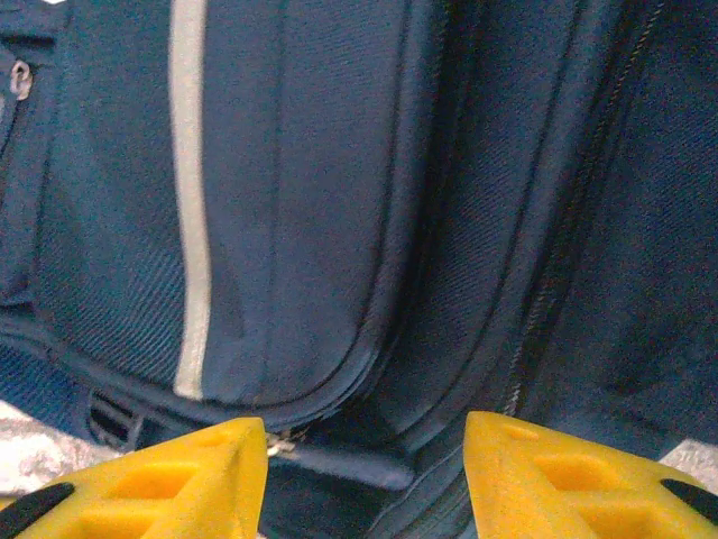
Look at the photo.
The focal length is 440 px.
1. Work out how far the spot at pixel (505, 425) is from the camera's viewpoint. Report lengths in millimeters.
83
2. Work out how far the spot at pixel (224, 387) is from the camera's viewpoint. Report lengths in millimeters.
114
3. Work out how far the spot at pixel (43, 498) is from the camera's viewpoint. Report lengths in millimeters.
61
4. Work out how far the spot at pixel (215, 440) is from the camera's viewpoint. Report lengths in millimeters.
80
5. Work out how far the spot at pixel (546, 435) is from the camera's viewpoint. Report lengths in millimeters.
78
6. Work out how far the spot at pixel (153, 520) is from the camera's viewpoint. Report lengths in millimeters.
57
